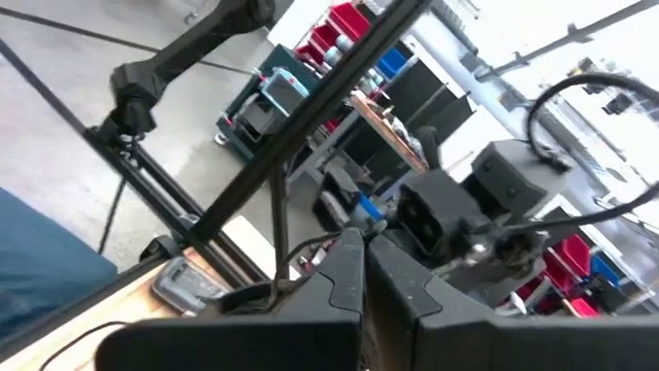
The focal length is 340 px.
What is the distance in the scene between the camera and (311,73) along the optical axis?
2.210 metres

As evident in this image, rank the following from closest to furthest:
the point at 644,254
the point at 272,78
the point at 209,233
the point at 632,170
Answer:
the point at 209,233, the point at 272,78, the point at 632,170, the point at 644,254

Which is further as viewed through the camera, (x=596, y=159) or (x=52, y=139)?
(x=596, y=159)

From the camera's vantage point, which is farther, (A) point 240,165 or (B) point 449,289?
(A) point 240,165

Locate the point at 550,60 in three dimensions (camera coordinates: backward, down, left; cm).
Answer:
(-347.1, -132.0, -232.5)

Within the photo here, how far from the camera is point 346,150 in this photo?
3.477 metres

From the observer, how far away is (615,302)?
364.9 cm

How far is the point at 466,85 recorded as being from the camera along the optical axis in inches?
174.53

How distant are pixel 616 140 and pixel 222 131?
424.2cm

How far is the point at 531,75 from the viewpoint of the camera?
3.905 metres

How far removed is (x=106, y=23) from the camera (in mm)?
2526

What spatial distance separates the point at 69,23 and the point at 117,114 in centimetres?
228.2

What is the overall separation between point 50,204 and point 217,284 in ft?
3.691

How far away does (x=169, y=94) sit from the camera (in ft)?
8.211

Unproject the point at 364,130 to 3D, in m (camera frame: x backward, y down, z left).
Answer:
(-3.362, -0.555, -0.353)

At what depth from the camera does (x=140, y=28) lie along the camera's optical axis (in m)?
2.889

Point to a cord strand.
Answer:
(299, 248)

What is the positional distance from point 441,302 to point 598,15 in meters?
2.962
